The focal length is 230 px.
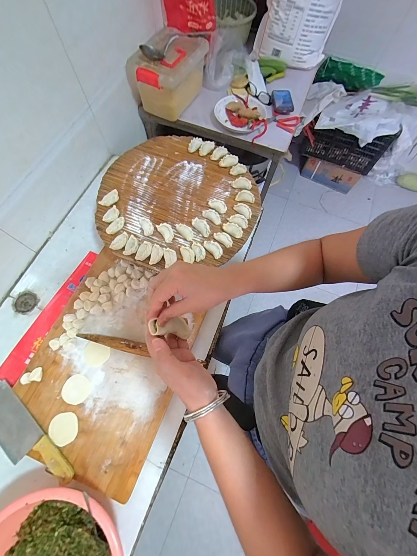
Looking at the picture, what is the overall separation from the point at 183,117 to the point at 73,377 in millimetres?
965

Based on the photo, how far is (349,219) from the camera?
5.377ft

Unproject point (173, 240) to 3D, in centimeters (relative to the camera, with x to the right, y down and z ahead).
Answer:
(-9.4, -10.2, 61.4)

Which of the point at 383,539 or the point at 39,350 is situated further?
the point at 39,350

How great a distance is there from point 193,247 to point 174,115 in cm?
63.1

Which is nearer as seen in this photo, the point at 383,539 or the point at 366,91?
the point at 383,539

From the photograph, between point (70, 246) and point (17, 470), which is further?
point (70, 246)

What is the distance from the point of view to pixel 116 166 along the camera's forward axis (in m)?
0.70

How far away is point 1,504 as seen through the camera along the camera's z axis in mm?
504

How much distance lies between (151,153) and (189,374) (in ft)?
2.30

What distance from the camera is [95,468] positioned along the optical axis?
0.51 m

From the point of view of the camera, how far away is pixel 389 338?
211mm

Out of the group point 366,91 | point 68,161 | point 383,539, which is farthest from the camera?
point 366,91

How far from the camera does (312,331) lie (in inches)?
11.16

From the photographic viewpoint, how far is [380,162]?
1.48 metres

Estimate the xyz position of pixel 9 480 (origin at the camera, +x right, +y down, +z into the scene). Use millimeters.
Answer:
(-455, 464, 519)

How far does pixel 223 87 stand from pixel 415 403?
1199mm

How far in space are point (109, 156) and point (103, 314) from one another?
61.9cm

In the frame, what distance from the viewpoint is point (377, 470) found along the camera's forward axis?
174 millimetres

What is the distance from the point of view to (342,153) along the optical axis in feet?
4.91

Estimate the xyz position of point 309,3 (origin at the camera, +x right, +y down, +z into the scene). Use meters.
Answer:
(0.381, -1.043, 0.862)

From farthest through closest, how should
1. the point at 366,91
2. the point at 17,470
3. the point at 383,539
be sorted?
the point at 366,91 > the point at 17,470 > the point at 383,539

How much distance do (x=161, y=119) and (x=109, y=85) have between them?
215 mm
